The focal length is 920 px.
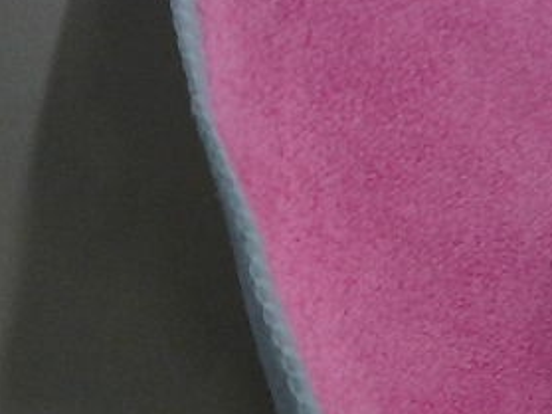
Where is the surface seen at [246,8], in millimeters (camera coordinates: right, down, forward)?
(-6, -43, 205)

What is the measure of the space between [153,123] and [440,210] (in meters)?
0.070

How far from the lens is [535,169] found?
0.228 meters

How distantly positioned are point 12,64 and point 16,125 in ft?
0.040

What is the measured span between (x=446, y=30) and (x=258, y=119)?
0.053 meters

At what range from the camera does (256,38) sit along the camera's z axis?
0.206 metres

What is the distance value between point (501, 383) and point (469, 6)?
92 mm

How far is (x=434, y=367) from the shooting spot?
8.51 inches

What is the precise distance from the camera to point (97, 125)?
19.9 cm

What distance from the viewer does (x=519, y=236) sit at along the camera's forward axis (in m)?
0.225

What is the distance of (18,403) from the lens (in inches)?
7.64

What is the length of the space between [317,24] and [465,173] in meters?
0.050

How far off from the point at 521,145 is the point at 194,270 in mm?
87

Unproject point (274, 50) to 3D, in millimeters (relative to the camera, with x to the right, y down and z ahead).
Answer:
(0, -34, 207)

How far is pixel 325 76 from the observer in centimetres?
21.1

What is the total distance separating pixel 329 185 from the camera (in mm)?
210

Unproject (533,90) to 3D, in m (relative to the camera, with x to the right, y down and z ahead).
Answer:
(0.065, -0.029, 0.229)

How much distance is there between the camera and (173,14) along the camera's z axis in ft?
0.665
